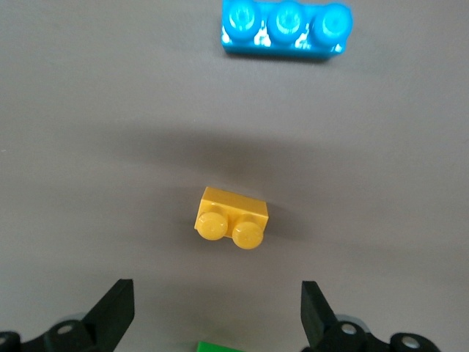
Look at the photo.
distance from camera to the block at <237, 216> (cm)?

About 25.7 cm from the camera.

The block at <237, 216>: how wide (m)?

It's about 0.043 m across.

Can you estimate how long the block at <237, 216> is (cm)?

Approximately 6.2 cm.

